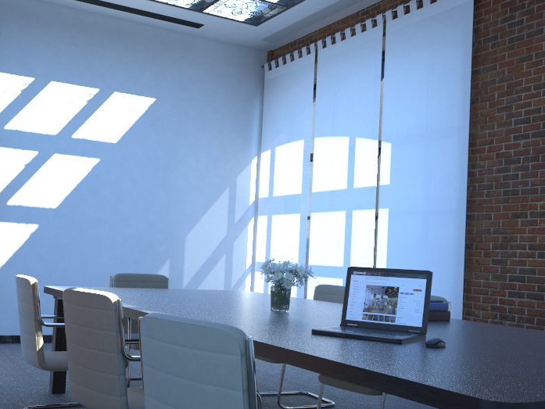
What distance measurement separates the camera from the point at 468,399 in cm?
161

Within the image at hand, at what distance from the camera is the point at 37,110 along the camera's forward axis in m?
8.09

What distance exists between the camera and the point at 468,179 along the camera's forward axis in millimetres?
6329

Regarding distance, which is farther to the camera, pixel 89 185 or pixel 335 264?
pixel 89 185

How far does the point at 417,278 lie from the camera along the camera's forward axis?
2.91m

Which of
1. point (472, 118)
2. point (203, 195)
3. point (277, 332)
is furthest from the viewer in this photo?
point (203, 195)

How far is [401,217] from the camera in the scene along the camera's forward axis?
6.95 m

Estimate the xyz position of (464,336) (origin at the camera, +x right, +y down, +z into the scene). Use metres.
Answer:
(0.84, 0.58, 3.03)

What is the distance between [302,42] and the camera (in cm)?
902

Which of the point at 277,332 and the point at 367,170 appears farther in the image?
the point at 367,170

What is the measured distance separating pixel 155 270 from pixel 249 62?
313 centimetres

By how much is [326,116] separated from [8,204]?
381cm

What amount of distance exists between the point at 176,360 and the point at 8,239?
255 inches

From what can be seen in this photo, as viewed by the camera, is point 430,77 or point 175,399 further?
point 430,77

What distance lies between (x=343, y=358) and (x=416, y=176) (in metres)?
4.89

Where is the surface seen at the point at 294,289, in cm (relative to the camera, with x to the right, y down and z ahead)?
(27, 105, 851)

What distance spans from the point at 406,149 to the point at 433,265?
123 centimetres

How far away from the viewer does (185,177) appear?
29.6 feet

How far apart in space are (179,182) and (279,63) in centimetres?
207

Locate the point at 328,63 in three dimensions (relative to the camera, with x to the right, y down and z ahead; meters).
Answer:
(0.67, -1.67, 8.28)

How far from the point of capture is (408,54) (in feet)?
23.2

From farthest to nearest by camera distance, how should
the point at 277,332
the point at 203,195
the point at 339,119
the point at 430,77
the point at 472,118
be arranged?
the point at 203,195, the point at 339,119, the point at 430,77, the point at 472,118, the point at 277,332

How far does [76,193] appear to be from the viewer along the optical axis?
27.2 ft
